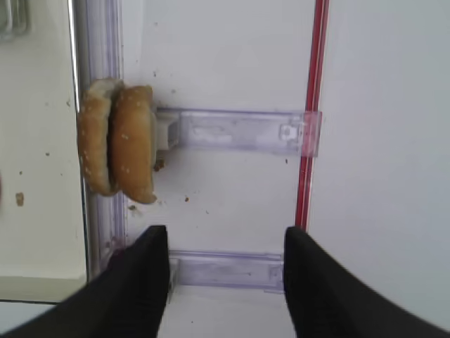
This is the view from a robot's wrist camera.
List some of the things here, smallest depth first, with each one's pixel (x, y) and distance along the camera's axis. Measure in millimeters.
clear plastic container: [13, 13]; 254 mm
dark red object: [320, 15]; 267 mm

